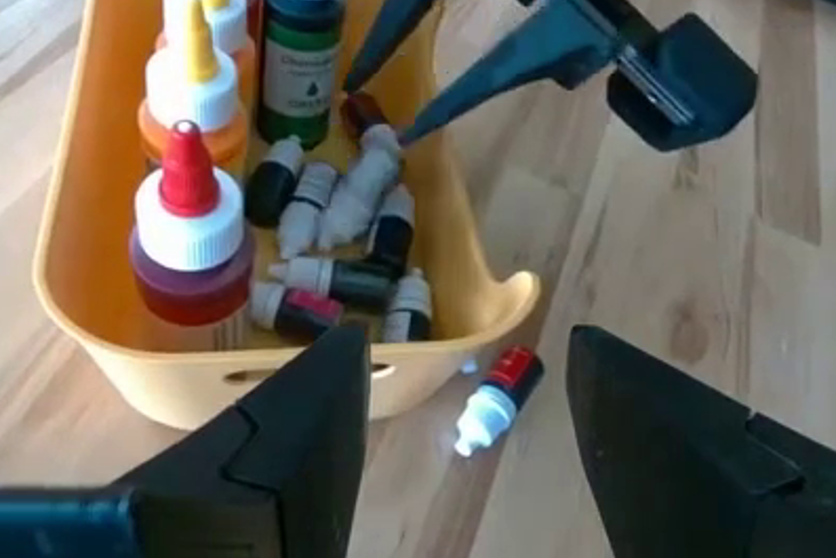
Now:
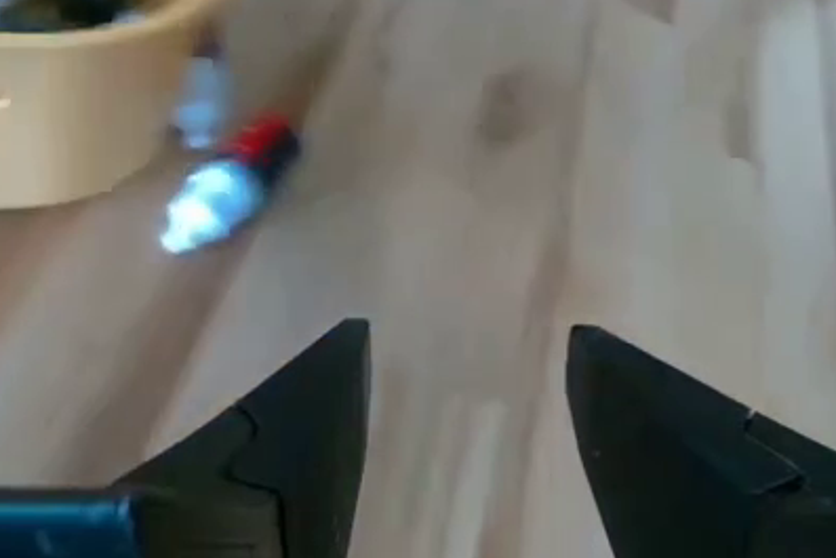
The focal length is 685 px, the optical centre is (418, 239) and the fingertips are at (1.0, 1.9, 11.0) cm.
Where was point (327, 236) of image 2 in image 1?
[559, 445]
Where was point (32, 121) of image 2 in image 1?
[399, 378]
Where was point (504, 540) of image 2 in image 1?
out of view
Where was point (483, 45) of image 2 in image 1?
[663, 272]
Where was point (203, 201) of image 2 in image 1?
[476, 417]
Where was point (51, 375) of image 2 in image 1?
[383, 551]
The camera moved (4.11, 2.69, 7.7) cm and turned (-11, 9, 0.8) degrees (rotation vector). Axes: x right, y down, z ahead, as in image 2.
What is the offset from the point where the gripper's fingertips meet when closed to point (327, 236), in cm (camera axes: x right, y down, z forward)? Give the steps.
Match in image 1: (559, 445)
Lens distortion: small
Corrected for the turn = (559, 445) rotated by (11, -9, -0.8) degrees = (448, 304)
Disparity in x = 448 - 327 = 121 px
Pixels from centre = 448 - 418 = 30 px
Depth = (focal length × move right - pixels from centre × move ahead) / disparity = (685 × 4.11 - 30 × 7.7) / 121 = (2815.35 - 231) / 121 = 2584.35 / 121 = 21.4 cm
Right of the camera = (x - centre x) × depth / focal length = (327 - 418) × 21.4 / 685 = -2.8 cm
Down from the camera = (y - centre y) × depth / focal length = (236 - 239) × 21.4 / 685 = -0.1 cm
From the fingertips = (right, down, depth) - fingertips = (-2.8, -0.1, 21.4) - (1.0, 1.9, 11.0) = (-3.8, -2.0, 10.4) cm
Between the fingers? no
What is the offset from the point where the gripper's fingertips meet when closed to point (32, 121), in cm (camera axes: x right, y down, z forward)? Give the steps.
Match in image 1: (399, 378)
Lens distortion: small
Corrected for the turn = (399, 378) rotated by (11, -9, -0.8) degrees = (292, 247)
Disparity in x = 292 - 32 = 260 px
Pixels from centre = 292 - 418 = -126 px
Depth = (focal length × move right - pixels from centre × move ahead) / disparity = (685 × 4.11 - (-126) × 7.7) / 260 = (2815.35 - (-970.2)) / 260 = 3785.55 / 260 = 14.6 cm
Right of the camera = (x - centre x) × depth / focal length = (32 - 418) × 14.6 / 685 = -8.2 cm
Down from the camera = (y - centre y) × depth / focal length = (121 - 239) × 14.6 / 685 = -2.5 cm
From the fingertips = (right, down, depth) - fingertips = (-8.2, -2.5, 14.6) - (1.0, 1.9, 11.0) = (-9.2, -4.4, 3.6) cm
Between the fingers? no
